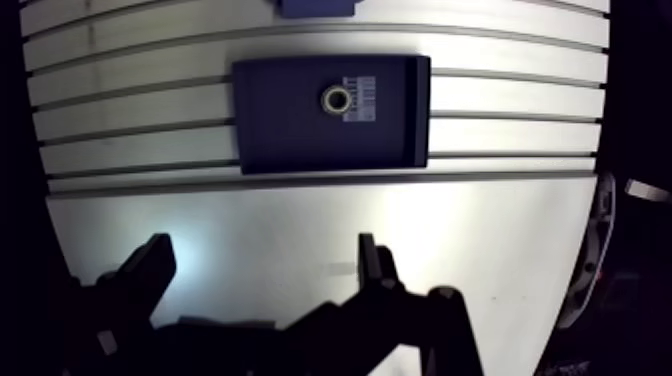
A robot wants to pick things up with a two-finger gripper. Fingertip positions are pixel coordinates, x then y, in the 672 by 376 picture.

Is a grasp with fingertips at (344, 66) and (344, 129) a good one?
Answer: Yes

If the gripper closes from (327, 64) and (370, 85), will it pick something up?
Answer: No

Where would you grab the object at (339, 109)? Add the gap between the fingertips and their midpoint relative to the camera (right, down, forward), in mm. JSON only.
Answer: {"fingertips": [[314, 108], [360, 91]], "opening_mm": 55, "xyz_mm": [6, -109, 414]}

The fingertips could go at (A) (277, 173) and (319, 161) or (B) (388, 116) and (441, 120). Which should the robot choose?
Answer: B

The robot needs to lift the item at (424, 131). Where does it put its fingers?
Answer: [[321, 146], [326, 186]]

